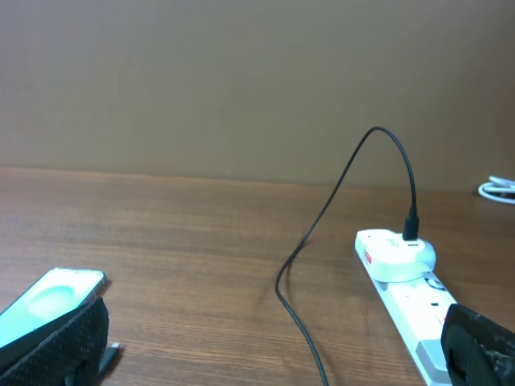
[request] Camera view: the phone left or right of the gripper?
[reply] left
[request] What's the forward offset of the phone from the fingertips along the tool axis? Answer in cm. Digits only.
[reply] 21.3
